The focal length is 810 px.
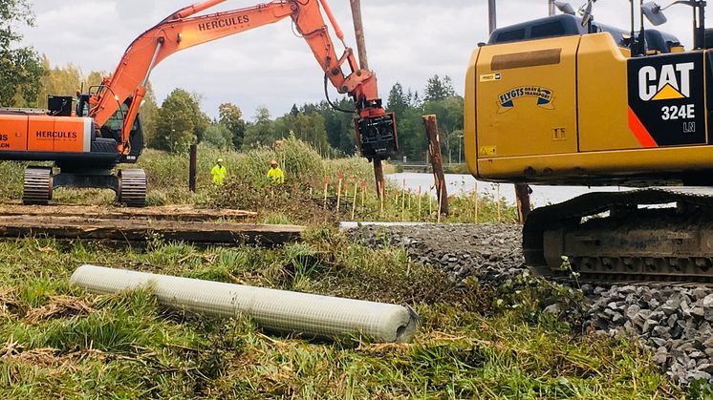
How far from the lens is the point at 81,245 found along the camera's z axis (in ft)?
28.3

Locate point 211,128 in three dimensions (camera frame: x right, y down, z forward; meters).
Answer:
(-9.74, -4.82, 54.62)

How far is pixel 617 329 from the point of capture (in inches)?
203

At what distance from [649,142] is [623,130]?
0.20 m

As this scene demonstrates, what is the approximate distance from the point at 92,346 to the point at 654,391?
129 inches

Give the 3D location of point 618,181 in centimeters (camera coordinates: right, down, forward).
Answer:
(213, -15, 661)

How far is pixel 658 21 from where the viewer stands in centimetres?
556

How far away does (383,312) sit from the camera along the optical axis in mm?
5230

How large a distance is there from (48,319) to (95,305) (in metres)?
0.34

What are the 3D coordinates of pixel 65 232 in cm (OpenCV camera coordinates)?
(-311, 35, 869)

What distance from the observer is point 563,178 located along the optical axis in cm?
631

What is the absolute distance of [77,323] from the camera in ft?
17.2

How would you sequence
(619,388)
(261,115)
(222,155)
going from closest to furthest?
(619,388)
(222,155)
(261,115)

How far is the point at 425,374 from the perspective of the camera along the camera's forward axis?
4633mm

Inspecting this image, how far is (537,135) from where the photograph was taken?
6.03m

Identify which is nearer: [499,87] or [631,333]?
[631,333]

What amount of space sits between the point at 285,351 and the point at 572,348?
175 centimetres

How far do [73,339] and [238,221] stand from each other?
653cm

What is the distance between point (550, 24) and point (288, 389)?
356cm

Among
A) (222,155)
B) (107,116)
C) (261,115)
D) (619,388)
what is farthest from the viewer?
(261,115)

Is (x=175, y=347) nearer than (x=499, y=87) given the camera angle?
Yes

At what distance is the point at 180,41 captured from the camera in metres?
16.6
